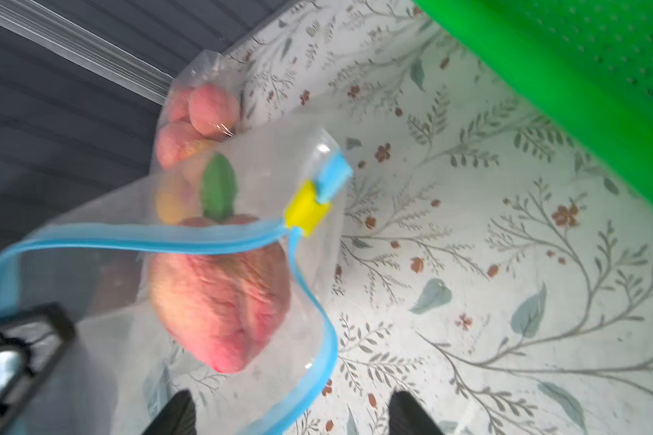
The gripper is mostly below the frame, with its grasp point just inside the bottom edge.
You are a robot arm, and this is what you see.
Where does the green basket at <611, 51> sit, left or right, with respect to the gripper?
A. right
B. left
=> A.
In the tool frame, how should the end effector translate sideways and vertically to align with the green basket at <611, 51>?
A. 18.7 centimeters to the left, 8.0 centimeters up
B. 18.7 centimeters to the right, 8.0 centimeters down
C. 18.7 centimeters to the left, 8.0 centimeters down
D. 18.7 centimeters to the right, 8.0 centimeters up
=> D.
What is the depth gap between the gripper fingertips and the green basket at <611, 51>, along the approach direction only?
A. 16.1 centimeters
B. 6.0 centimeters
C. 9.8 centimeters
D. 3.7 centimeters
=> A.
